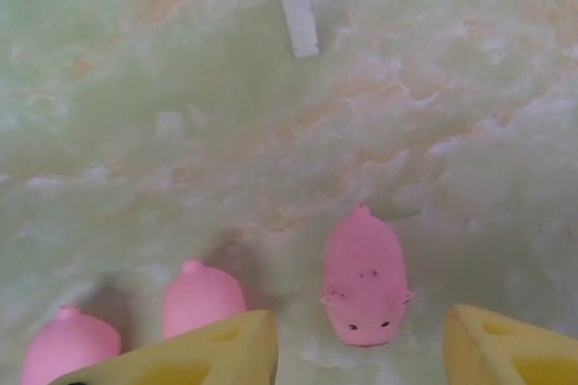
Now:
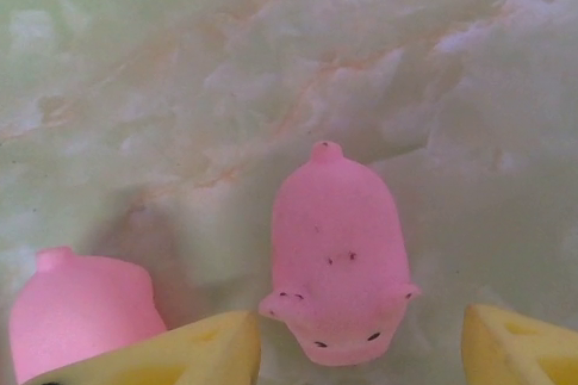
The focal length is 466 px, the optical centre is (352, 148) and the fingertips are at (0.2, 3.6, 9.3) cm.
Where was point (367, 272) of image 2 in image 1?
[384, 283]
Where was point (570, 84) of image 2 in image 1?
[514, 178]
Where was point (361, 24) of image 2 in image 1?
[382, 133]
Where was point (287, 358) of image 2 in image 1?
[326, 343]
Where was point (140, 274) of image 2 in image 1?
[235, 283]
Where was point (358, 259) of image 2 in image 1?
[378, 275]
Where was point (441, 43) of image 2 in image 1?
[433, 148]
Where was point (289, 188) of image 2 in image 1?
[337, 230]
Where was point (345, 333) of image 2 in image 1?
[368, 320]
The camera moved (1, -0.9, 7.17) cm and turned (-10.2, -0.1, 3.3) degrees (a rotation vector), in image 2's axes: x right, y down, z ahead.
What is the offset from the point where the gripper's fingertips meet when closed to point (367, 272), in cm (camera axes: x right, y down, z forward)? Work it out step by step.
Same point in image 1: (384, 283)
Lens distortion: small
Without the rotation = (384, 283) rotated by (10.2, 0.1, -3.3) degrees = (389, 195)
Disparity in y = 195 − 272 = -77 px
Pixels from centre = 195 − 148 = 47 px
Depth = (focal length × move down − pixels from centre × move ahead) ÷ disparity = (466 × (-0.9) − 47 × 7.17) ÷ (-77) = (-419.4 − 336.99) ÷ (-77) = -756.39 ÷ (-77) = 9.8 cm
Right of the camera = (x − centre x) × depth ÷ focal length = (367 − 352) × 9.8 ÷ 466 = 0.3 cm
Down from the camera = (y − centre y) × depth ÷ focal length = (272 − 148) × 9.8 ÷ 466 = 2.6 cm
Offset = (right, down, depth) − fingertips = (0.3, 2.6, 9.8) − (0.2, 3.6, 9.3) = (0.1, -1.0, 0.5) cm
Between the fingers? maybe
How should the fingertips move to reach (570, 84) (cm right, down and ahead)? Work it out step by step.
Same point in image 1: (514, 178)
Lens distortion: small
Without the rotation = (514, 178) rotated by (10.2, 0.1, -3.3) degrees = (515, 85)
Disparity in x = 515 − 570 = -55 px
Pixels from centre = 515 − 352 = 163 px
Depth = (focal length × move right − pixels from centre × move ahead) ÷ disparity = (466 × 1 − 163 × 7.17) ÷ (-55) = (466 − 1168.71) ÷ (-55) = -702.71 ÷ (-55) = 12.8 cm
Right of the camera = (x − centre x) × depth ÷ focal length = (570 − 352) × 12.8 ÷ 466 = 6.0 cm
Down from the camera = (y − centre y) × depth ÷ focal length = (84 − 148) × 12.8 ÷ 466 = -1.8 cm
Offset = (right, down, depth) − fingertips = (6.0, -1.8, 12.8) − (0.2, 3.6, 9.3) = (5.8, -5.4, 3.5) cm
Between the fingers? no
